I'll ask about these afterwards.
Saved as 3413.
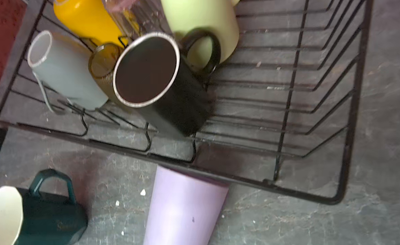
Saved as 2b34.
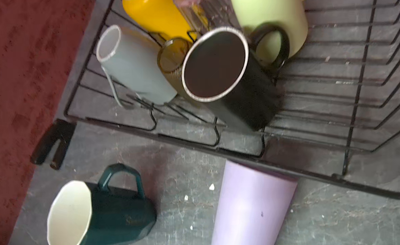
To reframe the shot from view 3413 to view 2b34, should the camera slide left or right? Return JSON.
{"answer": "left"}
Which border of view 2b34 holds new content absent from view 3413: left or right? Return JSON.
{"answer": "left"}
